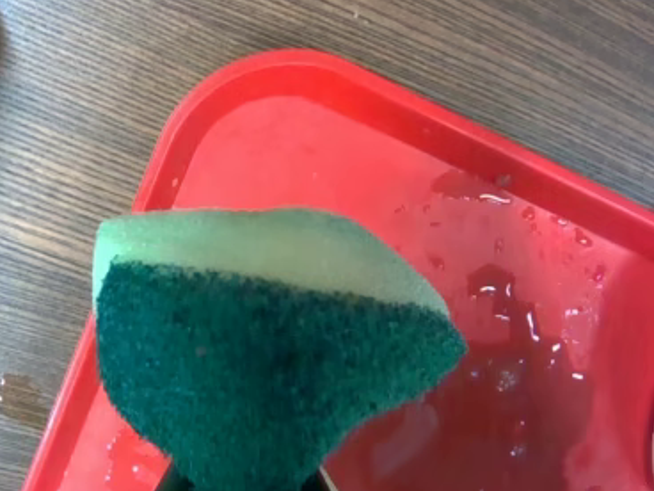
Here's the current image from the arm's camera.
Q1. Depth check: is the spot at pixel column 400, row 70 in front of the spot at pixel column 329, row 354 from the camera's point of view? Format: JSON
A1. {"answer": false}

Q2. Depth check: is the spot at pixel column 343, row 59 in front of the spot at pixel column 324, row 264 from the camera's point of view? Format: JSON
A2. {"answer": false}

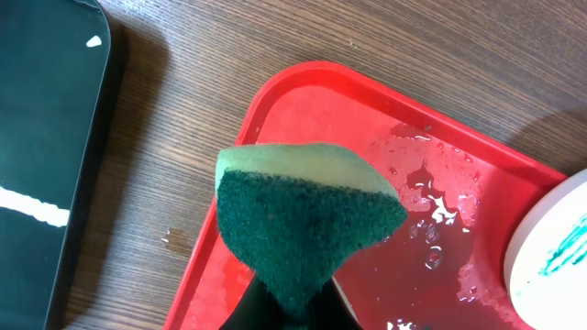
Q3. Depth check: is the spot at pixel column 232, row 93 in front of the spot at pixel column 239, row 275 from the camera's point of view? Format: JSON
A3. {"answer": true}

Q4. Depth check: is the spot at pixel column 231, row 107 in front of the spot at pixel column 349, row 180 from the camera's point of view? Format: JSON
A4. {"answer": false}

